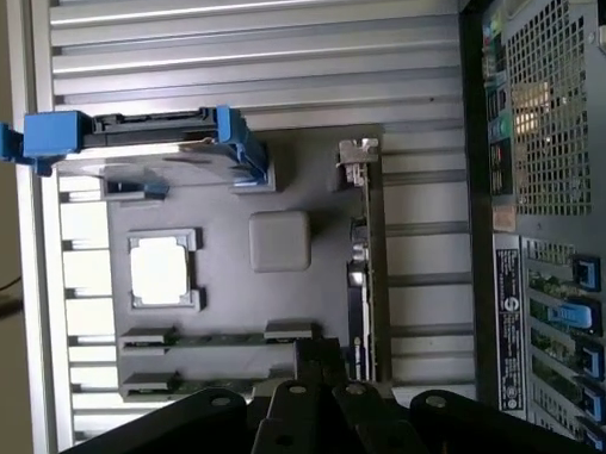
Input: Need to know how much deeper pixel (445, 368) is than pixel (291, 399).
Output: 26.2cm
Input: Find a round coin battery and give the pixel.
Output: can't see any round coin battery
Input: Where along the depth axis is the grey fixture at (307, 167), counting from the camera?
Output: 35.7cm
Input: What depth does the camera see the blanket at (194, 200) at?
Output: not in view
